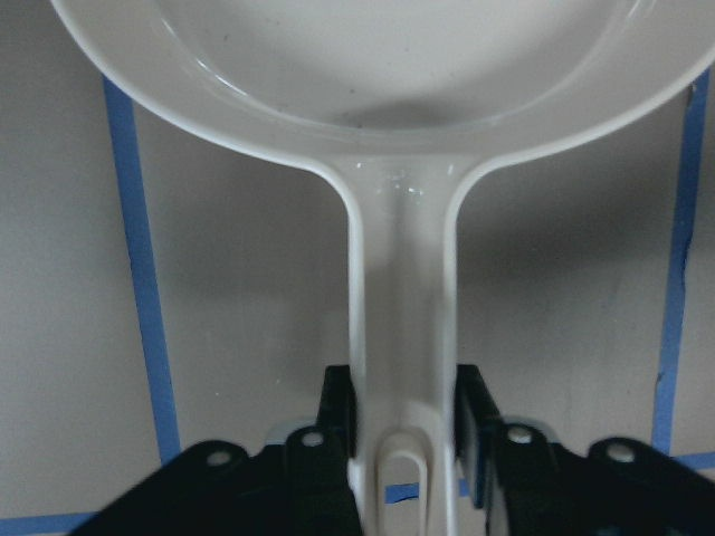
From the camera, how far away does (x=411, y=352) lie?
15.7 cm

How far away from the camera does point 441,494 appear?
15.3cm

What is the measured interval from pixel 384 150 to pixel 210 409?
14.2 centimetres

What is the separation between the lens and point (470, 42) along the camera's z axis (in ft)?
0.639

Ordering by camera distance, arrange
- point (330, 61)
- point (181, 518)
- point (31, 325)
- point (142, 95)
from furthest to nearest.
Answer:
point (31, 325)
point (330, 61)
point (142, 95)
point (181, 518)

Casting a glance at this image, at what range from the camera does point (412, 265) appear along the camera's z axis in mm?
157

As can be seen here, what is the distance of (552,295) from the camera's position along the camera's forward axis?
236 mm

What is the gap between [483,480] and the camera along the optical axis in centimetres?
11.8

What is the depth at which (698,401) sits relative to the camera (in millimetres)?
257

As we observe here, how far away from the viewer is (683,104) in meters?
0.223

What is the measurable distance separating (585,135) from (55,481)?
25.7 centimetres

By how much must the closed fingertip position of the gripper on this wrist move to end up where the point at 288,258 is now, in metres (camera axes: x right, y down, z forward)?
(-0.044, -0.042, 0.062)

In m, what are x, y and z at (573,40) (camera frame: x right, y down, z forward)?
(0.076, -0.083, 0.191)

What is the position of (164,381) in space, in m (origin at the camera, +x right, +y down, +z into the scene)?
(-0.088, 0.050, 0.228)

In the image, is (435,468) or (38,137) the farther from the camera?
(38,137)

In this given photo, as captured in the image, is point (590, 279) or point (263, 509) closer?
point (263, 509)

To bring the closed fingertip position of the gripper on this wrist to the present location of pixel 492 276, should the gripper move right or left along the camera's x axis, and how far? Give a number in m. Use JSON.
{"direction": "right", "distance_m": 0.044}

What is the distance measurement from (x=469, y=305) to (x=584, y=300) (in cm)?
5.4

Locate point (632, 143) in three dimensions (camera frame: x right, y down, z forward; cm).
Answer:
(11.4, -5.3, 22.4)

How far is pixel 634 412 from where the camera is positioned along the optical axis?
0.835 feet

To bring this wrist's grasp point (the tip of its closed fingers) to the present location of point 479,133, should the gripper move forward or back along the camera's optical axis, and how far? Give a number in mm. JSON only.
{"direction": "forward", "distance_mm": 25}

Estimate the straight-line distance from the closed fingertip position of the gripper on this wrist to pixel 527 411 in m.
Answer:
0.115

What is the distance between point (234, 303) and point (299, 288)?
29 millimetres

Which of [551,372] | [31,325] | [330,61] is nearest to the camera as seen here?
[330,61]

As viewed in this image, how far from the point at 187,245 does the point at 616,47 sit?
0.588 feet

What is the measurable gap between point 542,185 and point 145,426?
0.667ft

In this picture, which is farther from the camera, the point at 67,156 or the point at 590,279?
the point at 590,279
